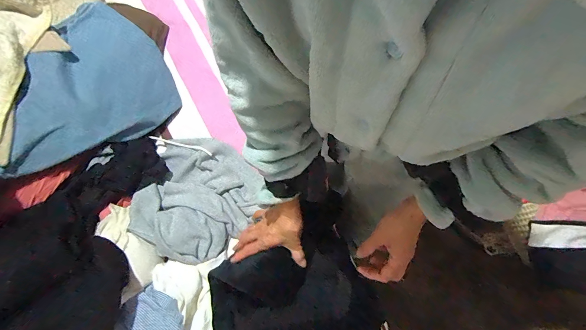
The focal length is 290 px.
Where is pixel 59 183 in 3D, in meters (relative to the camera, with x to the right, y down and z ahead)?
(-0.446, 0.034, 0.561)

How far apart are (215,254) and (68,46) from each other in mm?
524

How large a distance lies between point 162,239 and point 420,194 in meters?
0.454

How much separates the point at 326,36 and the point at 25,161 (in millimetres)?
579

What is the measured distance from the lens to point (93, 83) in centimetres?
59.2

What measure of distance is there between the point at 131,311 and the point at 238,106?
1.404 feet

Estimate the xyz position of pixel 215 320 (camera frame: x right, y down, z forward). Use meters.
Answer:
(-0.142, 0.286, 0.542)

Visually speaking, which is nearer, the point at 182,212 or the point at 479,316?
the point at 182,212

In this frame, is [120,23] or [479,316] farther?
[479,316]

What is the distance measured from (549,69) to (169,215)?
588 millimetres

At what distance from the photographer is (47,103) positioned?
0.544m

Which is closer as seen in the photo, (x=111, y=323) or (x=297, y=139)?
(x=297, y=139)

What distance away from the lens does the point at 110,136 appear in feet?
1.964

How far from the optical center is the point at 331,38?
213mm

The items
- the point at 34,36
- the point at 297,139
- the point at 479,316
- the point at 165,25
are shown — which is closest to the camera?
the point at 297,139

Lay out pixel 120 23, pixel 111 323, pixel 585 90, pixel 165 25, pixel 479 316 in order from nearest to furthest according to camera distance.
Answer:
1. pixel 585 90
2. pixel 111 323
3. pixel 120 23
4. pixel 165 25
5. pixel 479 316

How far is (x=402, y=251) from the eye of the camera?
42.3cm

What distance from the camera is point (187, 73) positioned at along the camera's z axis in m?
0.767

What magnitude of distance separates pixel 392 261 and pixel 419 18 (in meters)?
0.356

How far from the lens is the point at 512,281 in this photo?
1.200 metres

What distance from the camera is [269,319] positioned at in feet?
1.750

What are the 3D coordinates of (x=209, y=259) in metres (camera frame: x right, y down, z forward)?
(-0.167, 0.188, 0.587)

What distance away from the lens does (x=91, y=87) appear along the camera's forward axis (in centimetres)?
58.8
